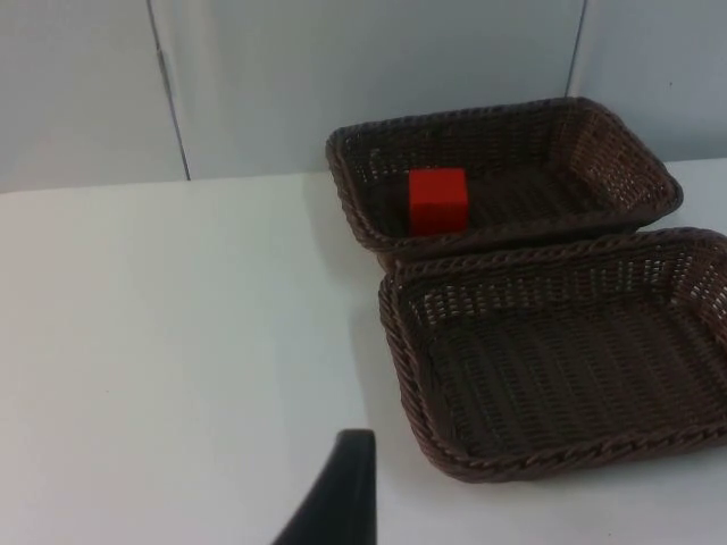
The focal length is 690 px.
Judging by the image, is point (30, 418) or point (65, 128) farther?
point (65, 128)

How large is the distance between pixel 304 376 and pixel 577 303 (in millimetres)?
233

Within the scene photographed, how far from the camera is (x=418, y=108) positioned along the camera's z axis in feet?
2.342

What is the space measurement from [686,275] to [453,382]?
0.220m

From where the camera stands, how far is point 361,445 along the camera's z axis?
0.106 m

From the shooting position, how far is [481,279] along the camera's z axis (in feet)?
1.822

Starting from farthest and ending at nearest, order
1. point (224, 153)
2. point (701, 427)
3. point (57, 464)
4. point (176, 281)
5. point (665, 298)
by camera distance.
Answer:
point (224, 153) → point (176, 281) → point (665, 298) → point (57, 464) → point (701, 427)

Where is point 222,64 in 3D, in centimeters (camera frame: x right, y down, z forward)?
(-13.6, -20.7, 65.5)

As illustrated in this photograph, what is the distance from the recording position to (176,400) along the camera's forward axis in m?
0.533

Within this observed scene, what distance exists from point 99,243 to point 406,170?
1.008 ft

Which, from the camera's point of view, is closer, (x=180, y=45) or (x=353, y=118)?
(x=180, y=45)

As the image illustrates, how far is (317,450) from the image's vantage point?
1.642ft

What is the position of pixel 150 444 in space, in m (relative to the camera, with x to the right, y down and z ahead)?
(-0.156, 0.114, 0.504)

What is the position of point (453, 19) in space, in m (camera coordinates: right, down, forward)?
(0.080, -0.248, 0.654)

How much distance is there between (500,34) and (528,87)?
69mm

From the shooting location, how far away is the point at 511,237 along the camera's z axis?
1.865 ft

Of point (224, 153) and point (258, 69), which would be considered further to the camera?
point (224, 153)

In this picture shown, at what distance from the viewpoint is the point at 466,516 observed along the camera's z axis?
46.4 centimetres

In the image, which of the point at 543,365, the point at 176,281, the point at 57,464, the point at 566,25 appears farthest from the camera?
the point at 566,25

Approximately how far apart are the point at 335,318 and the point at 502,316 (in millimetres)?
140

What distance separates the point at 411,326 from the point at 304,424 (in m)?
0.108

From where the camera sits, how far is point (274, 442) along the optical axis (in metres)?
0.505

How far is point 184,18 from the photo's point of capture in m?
0.622
